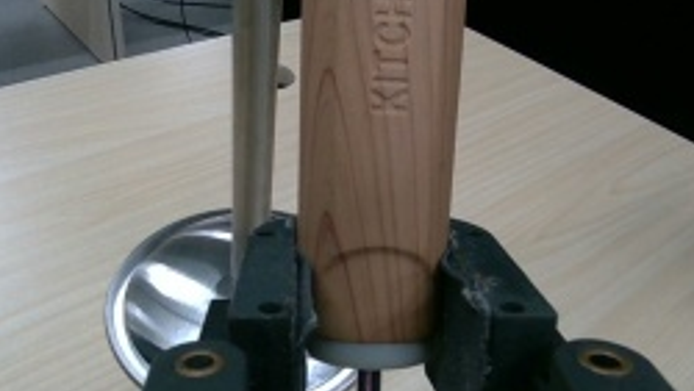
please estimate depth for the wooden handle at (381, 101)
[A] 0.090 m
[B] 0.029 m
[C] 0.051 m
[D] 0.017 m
[A] 0.090 m
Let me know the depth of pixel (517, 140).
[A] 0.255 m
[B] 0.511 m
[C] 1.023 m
[B] 0.511 m
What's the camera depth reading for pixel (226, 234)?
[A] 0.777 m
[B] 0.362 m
[B] 0.362 m
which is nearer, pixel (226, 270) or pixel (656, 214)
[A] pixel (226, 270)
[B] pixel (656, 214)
[A] pixel (226, 270)
